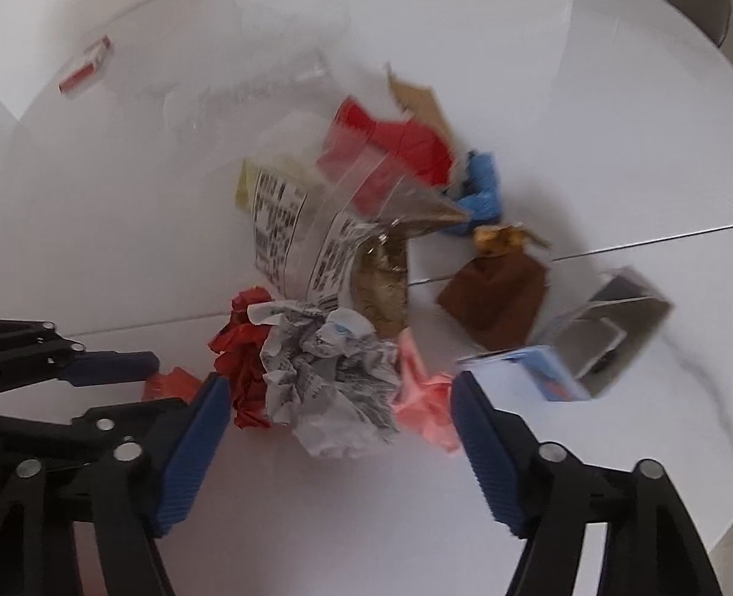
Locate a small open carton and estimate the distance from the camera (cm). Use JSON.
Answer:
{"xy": [600, 345], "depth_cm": 13.9}

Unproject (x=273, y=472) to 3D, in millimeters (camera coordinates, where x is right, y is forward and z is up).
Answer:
(-46, 172, -90)

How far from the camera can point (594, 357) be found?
13.8cm

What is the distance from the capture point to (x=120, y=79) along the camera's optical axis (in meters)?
0.37

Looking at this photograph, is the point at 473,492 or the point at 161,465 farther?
the point at 473,492

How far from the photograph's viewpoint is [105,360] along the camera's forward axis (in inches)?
5.73

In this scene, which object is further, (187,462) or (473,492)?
(473,492)

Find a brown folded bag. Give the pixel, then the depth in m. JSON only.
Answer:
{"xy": [497, 297], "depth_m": 0.177}

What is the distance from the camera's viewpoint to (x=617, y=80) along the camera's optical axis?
0.25 meters

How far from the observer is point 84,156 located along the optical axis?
305mm

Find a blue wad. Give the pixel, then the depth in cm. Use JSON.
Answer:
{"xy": [479, 187], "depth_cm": 19.3}

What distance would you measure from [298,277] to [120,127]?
0.34 m

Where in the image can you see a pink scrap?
[424,392]

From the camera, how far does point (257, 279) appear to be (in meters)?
0.21

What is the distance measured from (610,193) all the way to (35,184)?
0.59 meters

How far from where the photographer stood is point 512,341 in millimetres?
173

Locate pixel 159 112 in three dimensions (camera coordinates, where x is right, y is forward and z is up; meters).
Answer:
(-0.209, 0.305, 0.190)

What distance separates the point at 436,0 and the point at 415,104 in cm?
27.4

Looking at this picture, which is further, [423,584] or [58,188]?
[58,188]

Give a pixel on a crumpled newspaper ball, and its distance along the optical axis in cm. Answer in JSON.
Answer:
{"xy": [333, 374], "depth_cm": 12.4}

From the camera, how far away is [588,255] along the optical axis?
0.19 m
